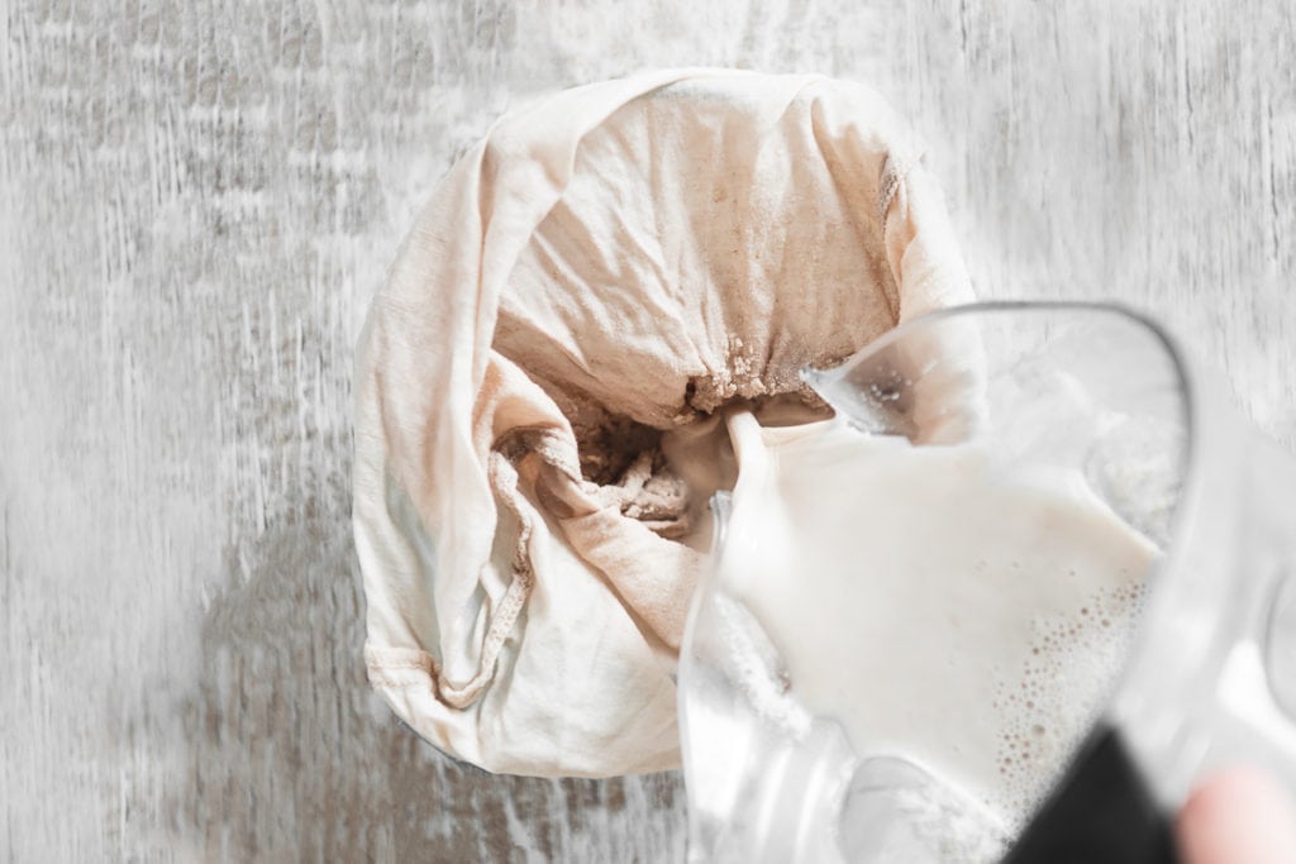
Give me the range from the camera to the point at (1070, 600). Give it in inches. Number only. 14.8
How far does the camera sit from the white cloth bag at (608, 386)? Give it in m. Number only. 0.508
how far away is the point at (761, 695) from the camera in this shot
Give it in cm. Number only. 41.0
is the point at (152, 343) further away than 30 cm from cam Yes.
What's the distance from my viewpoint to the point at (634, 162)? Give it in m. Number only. 0.483
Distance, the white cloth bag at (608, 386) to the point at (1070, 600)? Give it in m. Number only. 0.181
